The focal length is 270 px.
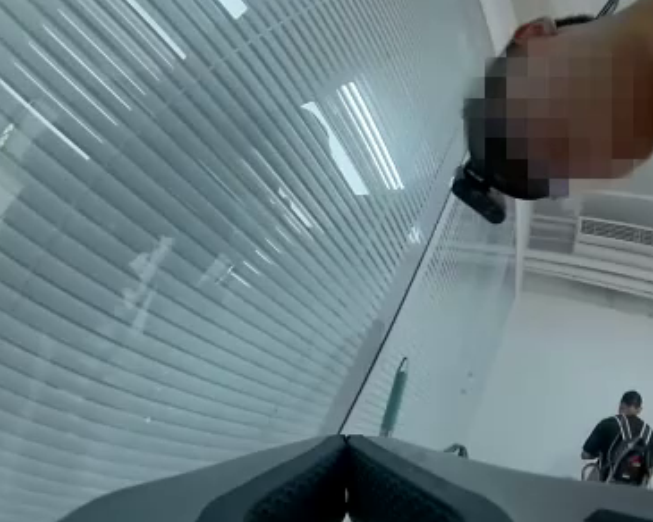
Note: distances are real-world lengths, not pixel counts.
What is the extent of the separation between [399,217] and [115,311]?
499mm

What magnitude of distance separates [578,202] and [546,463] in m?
2.461

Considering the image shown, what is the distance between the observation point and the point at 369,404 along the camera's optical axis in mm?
538

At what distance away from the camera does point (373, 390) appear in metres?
0.542

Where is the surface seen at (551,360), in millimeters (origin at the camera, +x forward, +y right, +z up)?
(1893, 2066, -840)

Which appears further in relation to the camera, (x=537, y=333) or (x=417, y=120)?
(x=537, y=333)

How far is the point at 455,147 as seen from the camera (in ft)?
2.398

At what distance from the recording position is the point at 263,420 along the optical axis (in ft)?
1.155

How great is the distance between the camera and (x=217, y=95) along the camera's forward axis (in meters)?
0.268

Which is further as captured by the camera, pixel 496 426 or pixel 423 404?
pixel 496 426

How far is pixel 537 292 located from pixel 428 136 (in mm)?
2636

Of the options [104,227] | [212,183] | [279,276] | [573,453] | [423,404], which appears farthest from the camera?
[573,453]

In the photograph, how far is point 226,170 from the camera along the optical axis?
0.290m

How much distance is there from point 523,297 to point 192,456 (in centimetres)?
299.6

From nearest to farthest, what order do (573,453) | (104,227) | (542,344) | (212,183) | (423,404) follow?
(104,227), (212,183), (423,404), (573,453), (542,344)

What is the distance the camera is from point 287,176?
34.7cm

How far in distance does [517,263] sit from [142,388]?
103.26 inches

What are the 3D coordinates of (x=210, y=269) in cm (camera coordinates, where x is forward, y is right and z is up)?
(28.8, -12.8, -0.7)

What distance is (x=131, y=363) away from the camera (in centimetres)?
22.8

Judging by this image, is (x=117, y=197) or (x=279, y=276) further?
(x=279, y=276)

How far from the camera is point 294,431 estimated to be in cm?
39.8

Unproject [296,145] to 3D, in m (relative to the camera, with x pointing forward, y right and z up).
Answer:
(0.351, -0.040, 0.152)

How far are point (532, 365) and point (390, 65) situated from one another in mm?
2618
